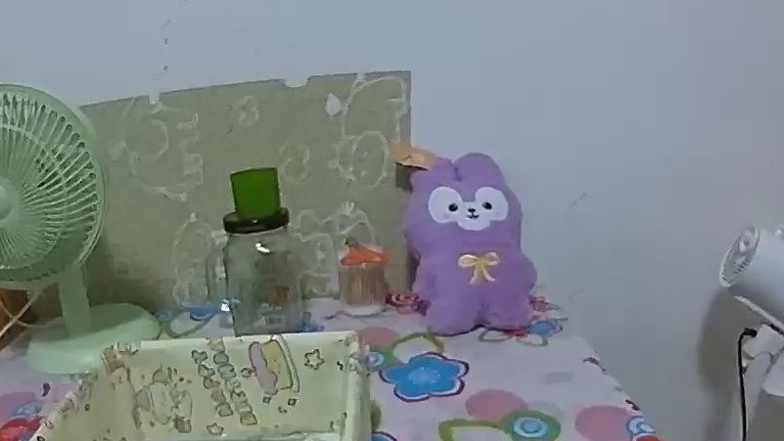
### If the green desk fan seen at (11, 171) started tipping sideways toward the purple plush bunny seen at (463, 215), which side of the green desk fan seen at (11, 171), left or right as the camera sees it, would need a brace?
Right

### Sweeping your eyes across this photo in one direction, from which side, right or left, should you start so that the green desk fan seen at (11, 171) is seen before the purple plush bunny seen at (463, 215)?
Left

